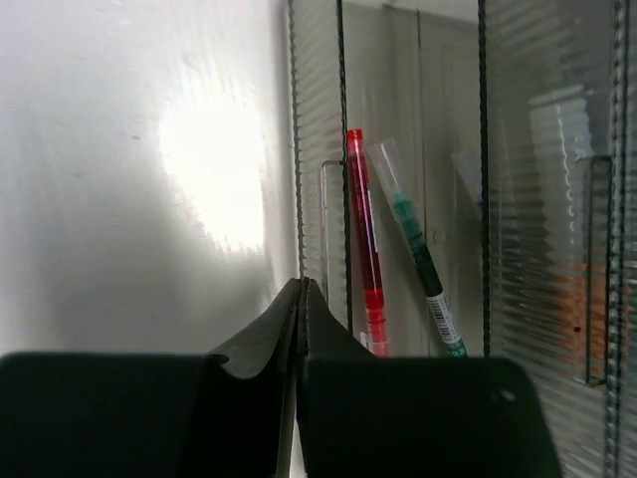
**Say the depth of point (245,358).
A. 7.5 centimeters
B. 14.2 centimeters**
A

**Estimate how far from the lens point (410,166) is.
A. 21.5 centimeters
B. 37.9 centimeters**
A

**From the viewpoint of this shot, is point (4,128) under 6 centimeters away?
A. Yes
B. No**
B

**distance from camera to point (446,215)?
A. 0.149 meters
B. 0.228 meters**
B

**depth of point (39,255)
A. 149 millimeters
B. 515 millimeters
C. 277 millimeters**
A

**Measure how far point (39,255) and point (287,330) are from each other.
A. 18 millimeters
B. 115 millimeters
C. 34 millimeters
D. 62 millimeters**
B

